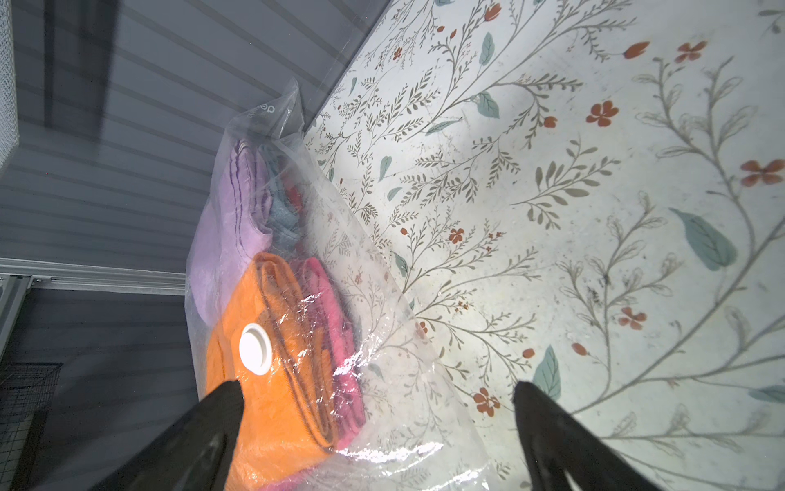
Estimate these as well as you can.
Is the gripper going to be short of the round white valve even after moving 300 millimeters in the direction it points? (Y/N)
N

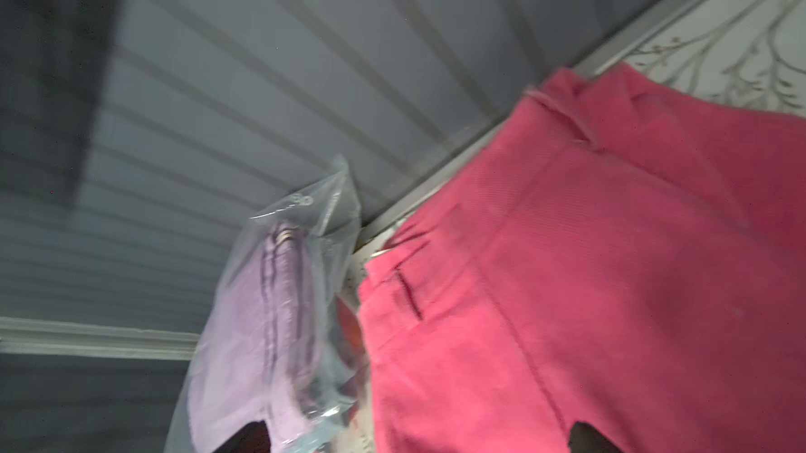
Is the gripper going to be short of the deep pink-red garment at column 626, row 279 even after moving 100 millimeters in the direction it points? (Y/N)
N

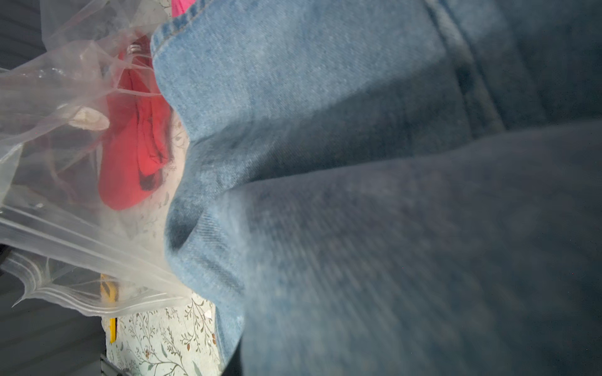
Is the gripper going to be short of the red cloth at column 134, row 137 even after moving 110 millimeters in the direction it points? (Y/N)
Y

